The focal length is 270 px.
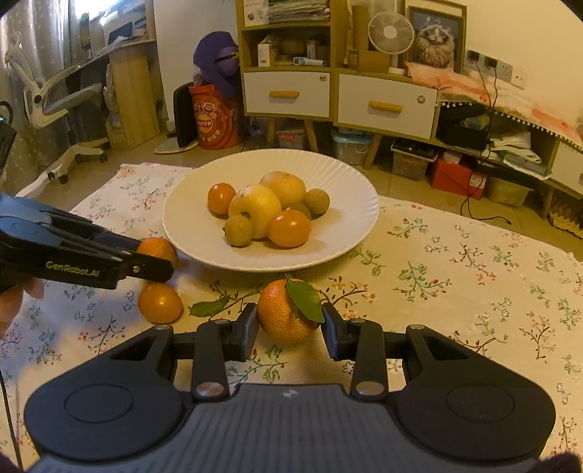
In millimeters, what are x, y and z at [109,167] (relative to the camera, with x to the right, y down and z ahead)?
(-1070, -474, 1303)

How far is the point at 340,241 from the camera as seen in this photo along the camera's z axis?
21.8 cm

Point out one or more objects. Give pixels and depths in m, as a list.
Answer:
- loose leaf [209, 307]: 0.211 m
- leafy mandarin [284, 316]: 0.128 m
- smooth orange fruit [160, 302]: 0.190 m
- white ribbed plate [349, 189]: 0.277 m

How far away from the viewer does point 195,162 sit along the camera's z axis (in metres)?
1.197

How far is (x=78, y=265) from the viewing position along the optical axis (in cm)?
11.3

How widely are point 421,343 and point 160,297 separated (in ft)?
0.599

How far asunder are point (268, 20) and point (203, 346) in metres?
1.151

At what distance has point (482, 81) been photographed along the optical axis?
67.2 cm

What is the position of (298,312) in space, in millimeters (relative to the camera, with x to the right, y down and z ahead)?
(4, 31, 128)

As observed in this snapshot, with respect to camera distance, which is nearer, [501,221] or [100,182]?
[501,221]

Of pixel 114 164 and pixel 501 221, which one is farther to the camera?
pixel 114 164

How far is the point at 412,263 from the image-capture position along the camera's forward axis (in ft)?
0.764

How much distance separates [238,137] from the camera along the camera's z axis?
1290mm

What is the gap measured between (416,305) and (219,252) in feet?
0.541

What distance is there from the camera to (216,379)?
61mm

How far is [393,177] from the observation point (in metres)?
1.025

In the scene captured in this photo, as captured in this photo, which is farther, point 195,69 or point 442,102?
point 195,69

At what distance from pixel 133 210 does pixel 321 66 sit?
89.3cm
